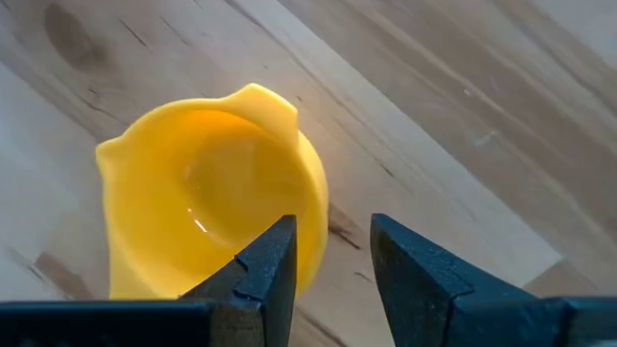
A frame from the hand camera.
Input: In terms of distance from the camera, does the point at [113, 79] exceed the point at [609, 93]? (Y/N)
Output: Y
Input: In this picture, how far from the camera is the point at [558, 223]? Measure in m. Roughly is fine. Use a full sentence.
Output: The point at [558, 223] lies at roughly 0.13 m from the camera.
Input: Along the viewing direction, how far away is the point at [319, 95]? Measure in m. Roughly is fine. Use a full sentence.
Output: The point at [319, 95] appears at a camera distance of 0.13 m.
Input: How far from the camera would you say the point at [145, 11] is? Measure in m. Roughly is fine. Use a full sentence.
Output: From where the picture was taken, the point at [145, 11] is about 0.13 m away.
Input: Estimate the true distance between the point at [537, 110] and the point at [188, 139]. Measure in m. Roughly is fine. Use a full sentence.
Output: The 3D distance between the point at [537, 110] and the point at [188, 139] comes to 0.12 m.
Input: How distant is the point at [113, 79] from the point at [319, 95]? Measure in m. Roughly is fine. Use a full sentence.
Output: In the real scene, the point at [319, 95] and the point at [113, 79] are separated by 0.09 m, point to point.
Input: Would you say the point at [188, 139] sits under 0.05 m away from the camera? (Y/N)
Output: N
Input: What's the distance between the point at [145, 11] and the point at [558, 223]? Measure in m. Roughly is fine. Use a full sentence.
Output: The straight-line distance between the point at [145, 11] and the point at [558, 223] is 0.18 m.
